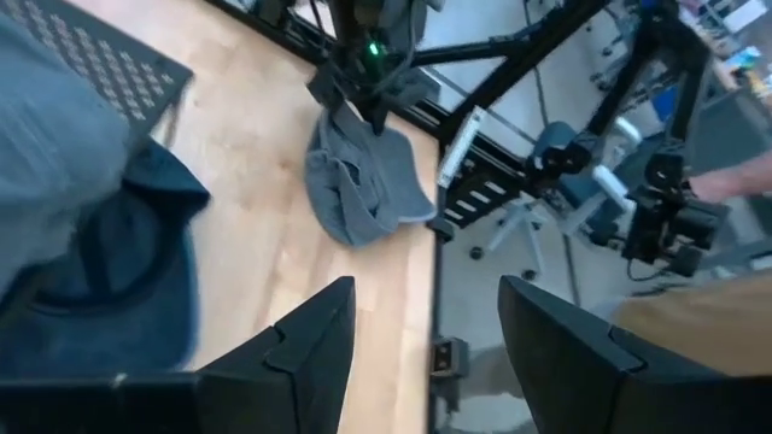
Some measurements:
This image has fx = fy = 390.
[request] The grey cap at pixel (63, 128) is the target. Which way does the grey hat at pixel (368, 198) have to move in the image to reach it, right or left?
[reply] Left
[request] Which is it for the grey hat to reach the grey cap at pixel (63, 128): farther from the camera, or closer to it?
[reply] Closer
